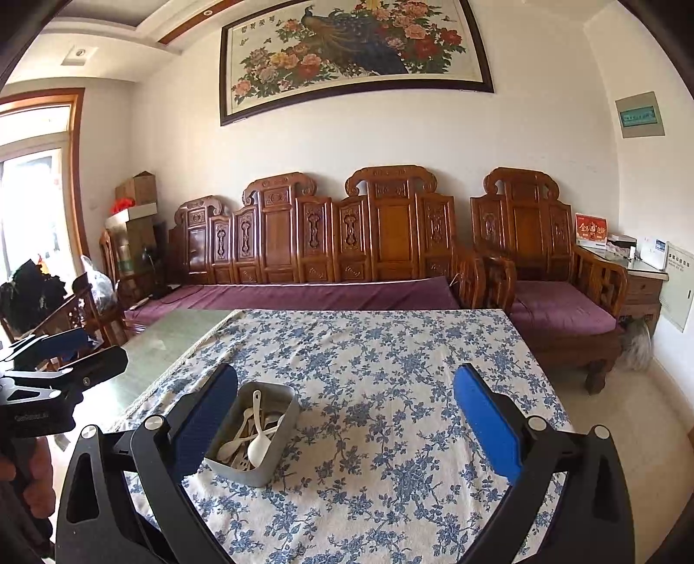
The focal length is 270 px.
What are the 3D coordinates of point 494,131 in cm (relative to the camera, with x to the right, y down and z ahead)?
(87.4, -94.8, 117.7)

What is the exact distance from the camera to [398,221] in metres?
1.433

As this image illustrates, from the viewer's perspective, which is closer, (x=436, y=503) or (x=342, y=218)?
(x=436, y=503)

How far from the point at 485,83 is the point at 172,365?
2.023 meters

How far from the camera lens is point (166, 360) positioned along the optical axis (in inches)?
26.69

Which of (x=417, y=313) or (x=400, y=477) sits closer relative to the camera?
(x=400, y=477)

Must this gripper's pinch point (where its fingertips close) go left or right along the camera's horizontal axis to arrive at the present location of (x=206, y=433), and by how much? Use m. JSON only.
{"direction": "left", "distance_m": 0.054}

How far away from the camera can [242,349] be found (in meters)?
0.725

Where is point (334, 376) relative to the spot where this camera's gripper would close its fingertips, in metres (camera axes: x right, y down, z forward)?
(-0.026, 0.155, 0.461)

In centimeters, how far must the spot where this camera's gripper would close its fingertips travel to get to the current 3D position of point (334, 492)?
32.6

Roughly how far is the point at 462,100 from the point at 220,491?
74.75 inches

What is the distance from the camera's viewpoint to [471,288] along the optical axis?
38.46 inches

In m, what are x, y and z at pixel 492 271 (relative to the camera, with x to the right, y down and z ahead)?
(0.633, -0.092, 1.021)

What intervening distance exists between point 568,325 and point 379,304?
845mm

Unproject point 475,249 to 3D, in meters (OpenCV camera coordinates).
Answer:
(0.640, -0.213, 1.198)

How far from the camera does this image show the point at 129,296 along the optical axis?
4.774 ft

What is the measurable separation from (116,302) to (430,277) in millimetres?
2121

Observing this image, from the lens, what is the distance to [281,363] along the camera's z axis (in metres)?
0.656

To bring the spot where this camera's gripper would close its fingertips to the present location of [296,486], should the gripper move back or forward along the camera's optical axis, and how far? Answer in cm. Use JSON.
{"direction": "forward", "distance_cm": 20.2}

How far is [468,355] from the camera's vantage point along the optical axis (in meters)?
0.605

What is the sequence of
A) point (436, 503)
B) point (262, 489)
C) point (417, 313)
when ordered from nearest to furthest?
point (436, 503) → point (262, 489) → point (417, 313)

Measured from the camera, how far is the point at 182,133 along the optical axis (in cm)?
155.9

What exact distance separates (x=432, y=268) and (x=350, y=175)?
72.1cm

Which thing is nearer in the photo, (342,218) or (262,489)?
(262,489)

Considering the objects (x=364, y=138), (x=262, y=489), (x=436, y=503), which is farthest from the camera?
(x=364, y=138)

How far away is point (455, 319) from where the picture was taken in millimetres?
781

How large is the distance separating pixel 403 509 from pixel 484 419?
0.324m
